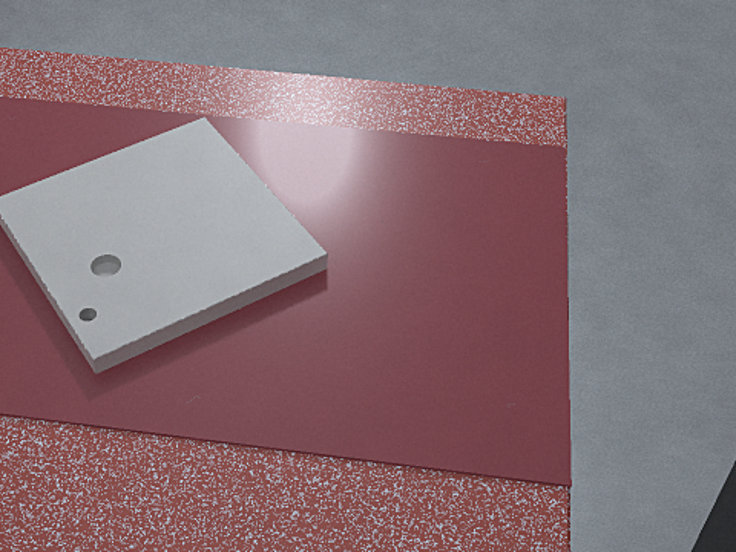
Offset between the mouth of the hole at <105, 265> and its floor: 0.7 centimetres
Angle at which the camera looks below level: 47 deg
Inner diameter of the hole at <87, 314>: 1.1 centimetres
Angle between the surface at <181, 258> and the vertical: 90 deg
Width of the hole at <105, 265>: 2.0 centimetres
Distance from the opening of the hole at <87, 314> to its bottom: 1.0 centimetres
